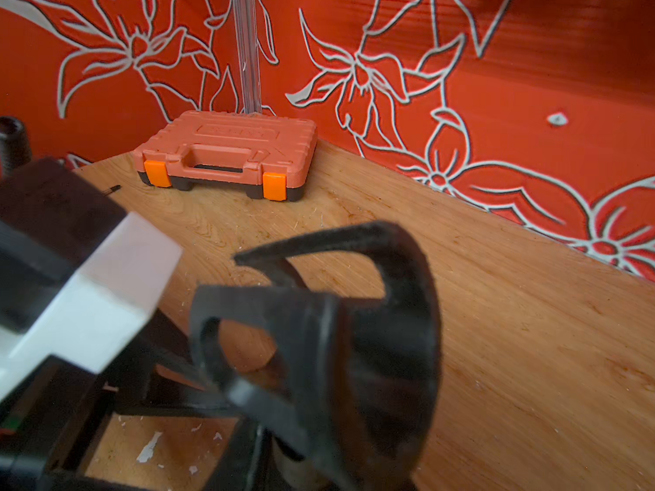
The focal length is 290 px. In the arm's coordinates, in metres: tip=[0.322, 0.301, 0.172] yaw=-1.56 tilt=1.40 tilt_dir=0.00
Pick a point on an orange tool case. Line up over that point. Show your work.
Orange tool case: at (255, 150)
Where the gripper would land: (311, 389)
Gap right in the picture ~ -0.084 m
Gap up in the picture ~ 0.388 m
Picture right, in the arm's axes = (cos(yaw), sin(yaw)) = (cos(-1.56), sin(-1.56)) = (0.011, -1.000)
Picture up, in the arm's axes = (-sin(yaw), cos(yaw)) = (1.000, 0.011)
Move = gap right * picture right + gap up * picture up = -0.084 * (0.011, -1.000) + 0.388 * (1.000, 0.011) = (0.387, 0.088) m
Goal = tip + move = (0.322, 0.301) + (0.387, 0.088) = (0.709, 0.389) m
Length of the move = sqrt(0.387**2 + 0.088**2) = 0.397 m
Lined up before moving (within 0.02 m)? 0.397 >= 0.02, so no
